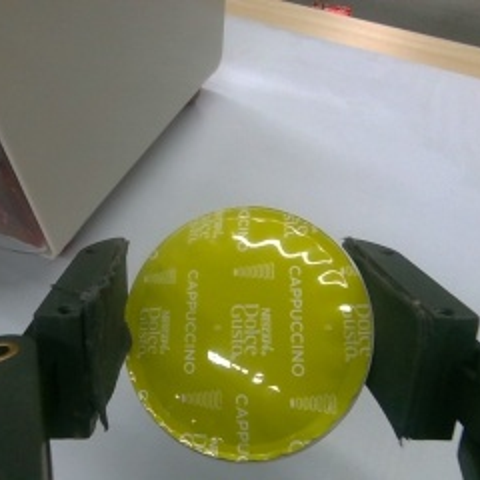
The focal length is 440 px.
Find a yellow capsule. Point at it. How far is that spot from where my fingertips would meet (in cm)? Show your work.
Where the fingertips would meet: at (227, 265), depth ≈ 11.2 cm
Yellow capsule: at (251, 317), depth ≈ 8.6 cm
Forward = object depth - fingertip depth = 8.6 - 11.2 = -2.6 cm
Right of the fingertips ≈ 0.3 cm
Down from the fingertips ≈ 0.9 cm
Straight-line distance = √(forward² + right² + down²) = √((-2.6)² + 0.3² + 0.9²) = 2.8 cm
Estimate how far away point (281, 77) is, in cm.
28.2
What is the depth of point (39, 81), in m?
0.131
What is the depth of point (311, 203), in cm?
22.2
